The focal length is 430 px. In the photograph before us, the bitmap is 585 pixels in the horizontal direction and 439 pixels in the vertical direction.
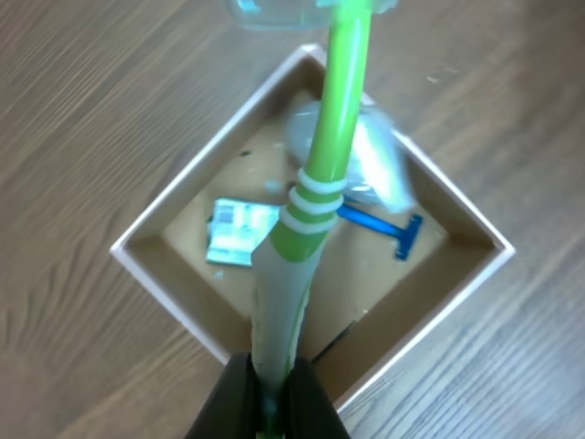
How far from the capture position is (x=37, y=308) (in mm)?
386

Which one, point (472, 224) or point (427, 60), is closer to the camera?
point (472, 224)

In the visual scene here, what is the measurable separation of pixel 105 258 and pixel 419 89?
0.319 meters

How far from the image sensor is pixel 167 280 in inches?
11.96

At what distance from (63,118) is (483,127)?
37.5cm

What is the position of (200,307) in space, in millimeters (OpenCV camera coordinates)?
(-70, 67, 317)

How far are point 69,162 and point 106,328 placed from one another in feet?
0.520

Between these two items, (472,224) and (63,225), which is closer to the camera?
(472,224)

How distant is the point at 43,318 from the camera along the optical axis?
0.387m

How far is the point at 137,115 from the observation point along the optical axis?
37.5 cm

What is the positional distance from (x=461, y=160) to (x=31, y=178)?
389 millimetres

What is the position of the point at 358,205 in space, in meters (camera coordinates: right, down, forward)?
(0.057, -0.012, 0.375)

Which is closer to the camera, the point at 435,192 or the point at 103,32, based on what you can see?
the point at 435,192

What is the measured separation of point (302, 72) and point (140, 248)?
0.571 ft

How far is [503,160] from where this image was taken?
1.230ft

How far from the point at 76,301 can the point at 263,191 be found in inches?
8.05

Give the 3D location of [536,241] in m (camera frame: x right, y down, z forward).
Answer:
(0.211, 0.019, 0.379)

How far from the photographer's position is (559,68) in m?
0.370

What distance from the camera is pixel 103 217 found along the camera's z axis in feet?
1.253

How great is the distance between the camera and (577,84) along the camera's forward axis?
0.371 metres

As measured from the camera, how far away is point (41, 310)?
1.267 ft
